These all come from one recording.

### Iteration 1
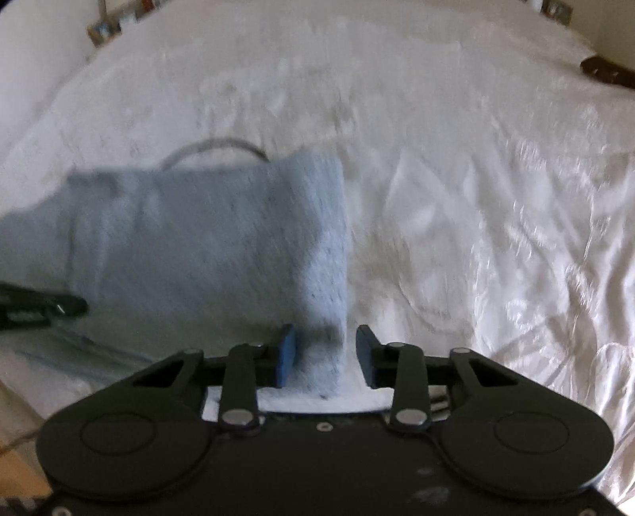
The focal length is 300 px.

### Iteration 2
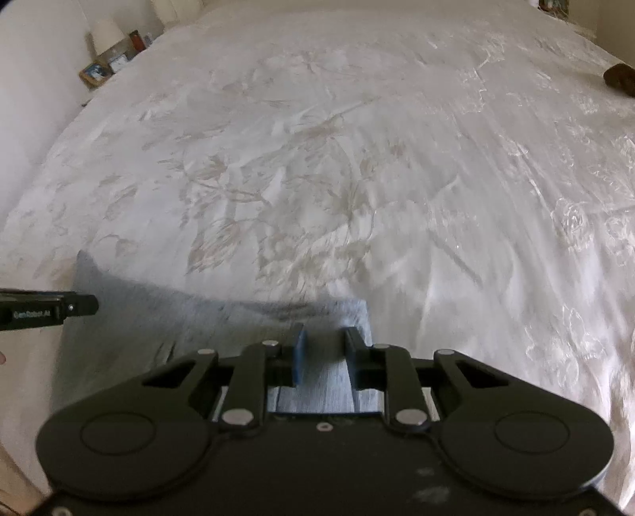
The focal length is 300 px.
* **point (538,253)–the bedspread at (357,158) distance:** 19.2 cm
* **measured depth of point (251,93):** 41.2 cm
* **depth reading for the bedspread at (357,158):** 27.9 cm
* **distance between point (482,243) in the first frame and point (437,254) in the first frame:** 4.6 cm
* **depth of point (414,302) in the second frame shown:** 20.0 cm
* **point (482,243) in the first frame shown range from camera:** 23.0 cm
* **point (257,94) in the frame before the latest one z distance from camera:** 33.6 cm
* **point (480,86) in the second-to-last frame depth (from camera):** 33.2 cm
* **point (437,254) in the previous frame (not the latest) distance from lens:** 22.8 cm
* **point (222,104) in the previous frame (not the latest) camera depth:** 33.8 cm
